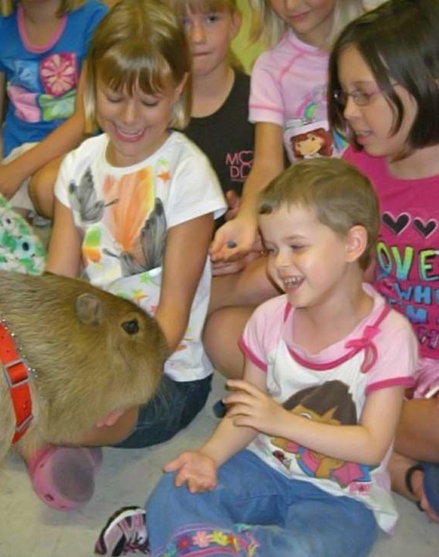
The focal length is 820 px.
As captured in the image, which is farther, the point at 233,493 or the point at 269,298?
the point at 269,298

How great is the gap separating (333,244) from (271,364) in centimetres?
29

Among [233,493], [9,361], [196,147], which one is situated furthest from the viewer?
[196,147]

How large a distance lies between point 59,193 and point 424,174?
85 cm

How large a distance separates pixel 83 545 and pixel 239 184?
1.09 metres

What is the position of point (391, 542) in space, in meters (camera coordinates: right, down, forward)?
(0.35, 0.54, 1.70)

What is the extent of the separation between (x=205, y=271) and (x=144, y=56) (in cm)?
53

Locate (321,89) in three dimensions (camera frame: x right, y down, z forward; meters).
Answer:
(0.27, -0.50, 2.18)

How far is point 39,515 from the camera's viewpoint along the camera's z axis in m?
1.80

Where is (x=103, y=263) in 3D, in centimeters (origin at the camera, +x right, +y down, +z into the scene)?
(-27, -3, 192)

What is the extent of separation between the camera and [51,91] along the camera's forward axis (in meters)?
2.70

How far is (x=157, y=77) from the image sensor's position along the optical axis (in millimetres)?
1791

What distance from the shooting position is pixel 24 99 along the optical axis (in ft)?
8.96

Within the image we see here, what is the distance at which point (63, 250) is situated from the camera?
1.97m

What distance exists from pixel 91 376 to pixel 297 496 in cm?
49

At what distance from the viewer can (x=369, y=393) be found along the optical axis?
4.96 ft

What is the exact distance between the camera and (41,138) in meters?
2.80

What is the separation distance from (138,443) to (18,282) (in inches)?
26.0

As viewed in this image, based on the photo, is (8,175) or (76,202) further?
(8,175)

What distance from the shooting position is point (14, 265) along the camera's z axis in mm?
2075

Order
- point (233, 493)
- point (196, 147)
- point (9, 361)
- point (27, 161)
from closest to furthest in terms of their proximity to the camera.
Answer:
point (9, 361)
point (233, 493)
point (196, 147)
point (27, 161)

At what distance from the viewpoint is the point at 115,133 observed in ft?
6.04

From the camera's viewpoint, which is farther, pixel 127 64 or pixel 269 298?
pixel 269 298
